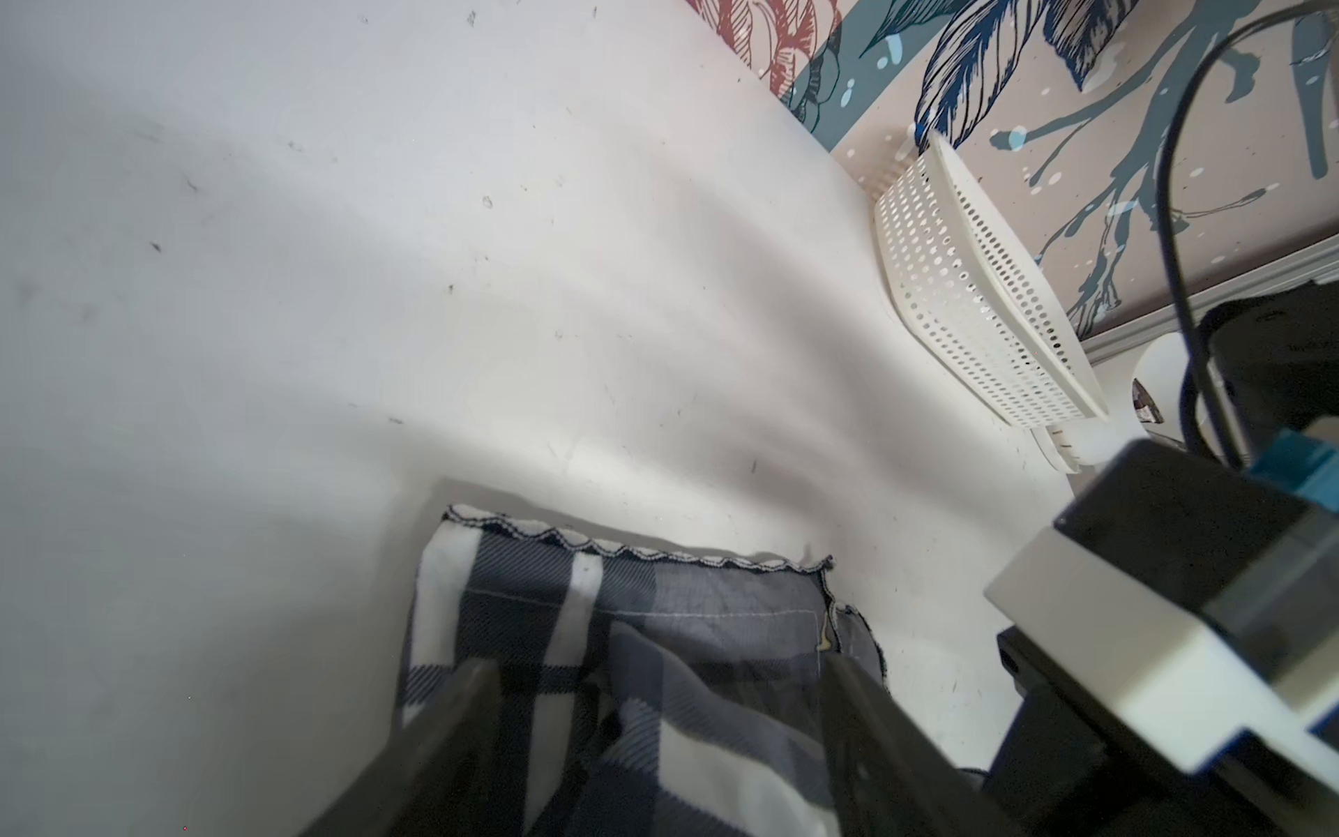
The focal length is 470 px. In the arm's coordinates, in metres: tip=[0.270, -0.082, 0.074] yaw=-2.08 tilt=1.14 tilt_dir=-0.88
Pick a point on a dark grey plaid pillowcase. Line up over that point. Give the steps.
Dark grey plaid pillowcase: pixel (523, 585)
Spot straight below the gripper: (542, 686)
Error right in the image ≈ -0.010 m
Error up in the image ≈ 0.024 m
Image right, in the arm's axes = (cos(yaw), sin(yaw)) = (cos(-2.08), sin(-2.08)) = (-0.487, -0.873)
Image up, in the arm's axes = (-sin(yaw), cos(yaw)) = (0.873, -0.487)
Move = error right × image right + error up × image up = -0.010 × (-0.487, -0.873) + 0.024 × (0.873, -0.487) = (0.026, -0.003) m
Goal = tip + move = (0.270, -0.082) + (0.026, -0.003) = (0.296, -0.085) m
Distance to move = √(0.026² + (-0.003)²) = 0.026 m
Lined up to begin with (within 0.02 m)? 0.026 ≥ 0.02, so no
